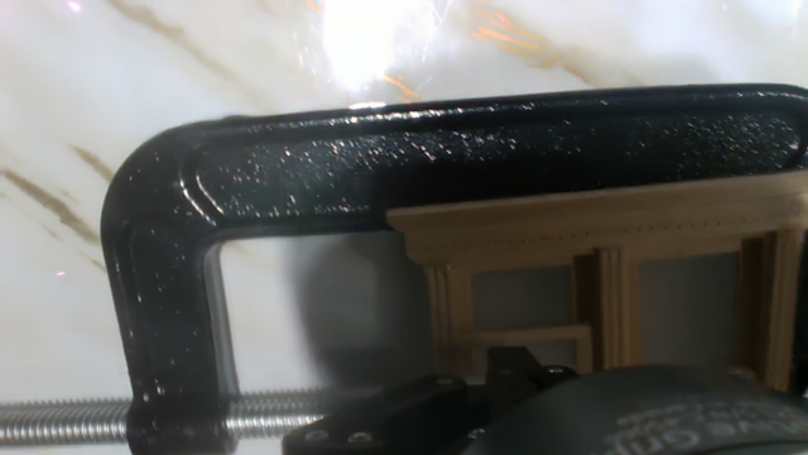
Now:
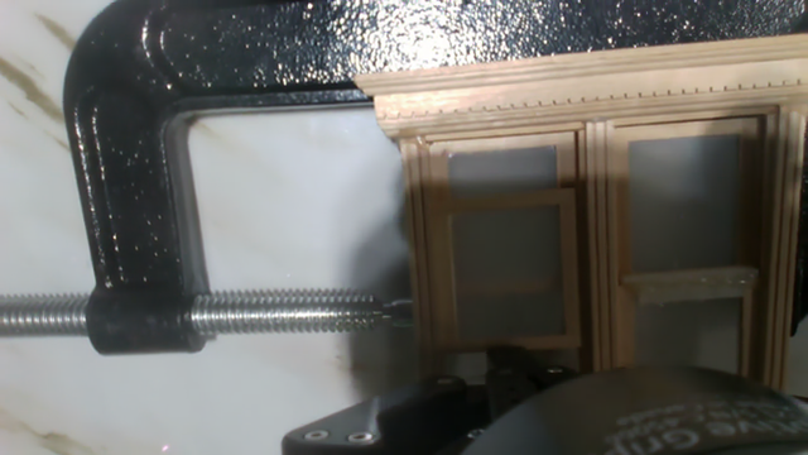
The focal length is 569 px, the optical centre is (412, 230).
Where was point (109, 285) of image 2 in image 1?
[146, 397]
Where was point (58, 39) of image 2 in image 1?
[92, 167]
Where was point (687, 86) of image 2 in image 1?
[695, 217]
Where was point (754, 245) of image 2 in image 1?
[752, 351]
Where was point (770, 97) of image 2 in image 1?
[771, 226]
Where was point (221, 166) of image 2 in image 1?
[252, 279]
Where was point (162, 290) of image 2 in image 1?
[199, 402]
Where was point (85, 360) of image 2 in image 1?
out of view
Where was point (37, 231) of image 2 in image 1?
[72, 344]
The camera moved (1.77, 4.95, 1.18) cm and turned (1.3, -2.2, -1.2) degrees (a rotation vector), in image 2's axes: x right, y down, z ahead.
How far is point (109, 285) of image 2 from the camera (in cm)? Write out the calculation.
Match in image 1: (146, 397)
Lens distortion: small
Corrected for the turn = (146, 397) rotated by (-1.3, 2.2, 1.2) degrees = (167, 403)
Parallax in y = 403 - 285 = 118 px
Pixels from centre = 403 - 230 = 173 px
Depth = (focal length · move down - pixels from centre · move ahead) / parallax = (569 · 4.95 - 173 · 1.18) / 118 = (2816.55 - 204.14) / 118 = 2612.41 / 118 = 22.1 cm
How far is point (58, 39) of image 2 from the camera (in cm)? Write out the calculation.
Match in image 1: (92, 167)
Lens distortion: small
Corrected for the turn = (92, 167) rotated by (-1.3, 2.2, 1.2) degrees = (122, 175)
Parallax in y = 175 - 39 = 136 px
Pixels from centre = 175 - 230 = -55 px
Depth = (focal length · move down - pixels from centre · move ahead) / parallax = (569 · 4.95 - (-55) · 1.18) / 136 = (2816.55 - (-64.9)) / 136 = 2881.45 / 136 = 21.2 cm
